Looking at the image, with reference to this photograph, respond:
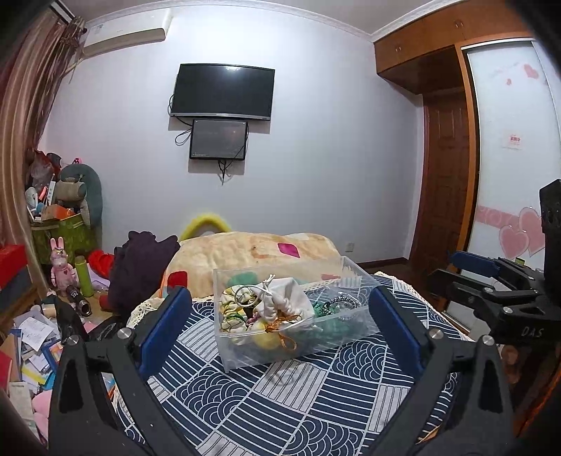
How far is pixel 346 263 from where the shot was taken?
41.4cm

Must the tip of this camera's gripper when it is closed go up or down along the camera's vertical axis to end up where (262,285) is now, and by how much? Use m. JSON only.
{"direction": "down", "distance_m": 0.044}

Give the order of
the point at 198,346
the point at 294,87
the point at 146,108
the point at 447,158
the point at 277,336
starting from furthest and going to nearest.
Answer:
the point at 447,158 → the point at 294,87 → the point at 146,108 → the point at 198,346 → the point at 277,336

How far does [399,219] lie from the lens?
6.961ft

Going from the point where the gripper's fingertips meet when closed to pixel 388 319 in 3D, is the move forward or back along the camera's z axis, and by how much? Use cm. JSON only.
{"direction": "back", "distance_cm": 4.5}

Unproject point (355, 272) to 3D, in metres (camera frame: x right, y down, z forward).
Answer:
(0.140, 0.085, 0.383)

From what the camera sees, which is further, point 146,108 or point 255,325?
point 146,108

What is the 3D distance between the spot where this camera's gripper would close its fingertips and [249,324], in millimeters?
163

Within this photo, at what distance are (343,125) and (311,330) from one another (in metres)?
1.81

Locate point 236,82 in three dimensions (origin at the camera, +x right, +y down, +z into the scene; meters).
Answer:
(-0.318, -1.042, 1.278)

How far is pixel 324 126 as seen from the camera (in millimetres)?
1616

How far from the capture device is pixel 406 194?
206.3cm

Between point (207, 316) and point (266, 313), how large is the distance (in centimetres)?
15.8

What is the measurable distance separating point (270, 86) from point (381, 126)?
44.51 inches

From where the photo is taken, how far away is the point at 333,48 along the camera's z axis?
1.43m

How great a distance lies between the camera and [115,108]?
1.09 meters

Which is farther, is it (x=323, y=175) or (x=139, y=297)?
(x=323, y=175)

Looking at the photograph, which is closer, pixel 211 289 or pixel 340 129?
pixel 211 289

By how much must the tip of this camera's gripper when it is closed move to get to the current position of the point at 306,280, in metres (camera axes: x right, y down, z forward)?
(0.050, 0.071, 0.287)

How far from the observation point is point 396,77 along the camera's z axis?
1571 mm

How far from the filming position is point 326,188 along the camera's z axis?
5.786 feet

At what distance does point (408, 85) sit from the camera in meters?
1.65

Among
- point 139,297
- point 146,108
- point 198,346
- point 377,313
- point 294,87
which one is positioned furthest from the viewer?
point 294,87

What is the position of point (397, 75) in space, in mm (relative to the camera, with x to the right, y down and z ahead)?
(1154, -1506, 1510)

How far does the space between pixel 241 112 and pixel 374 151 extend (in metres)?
1.25

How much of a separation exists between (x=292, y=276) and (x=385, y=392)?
10.57 inches

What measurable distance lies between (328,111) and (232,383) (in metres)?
1.86
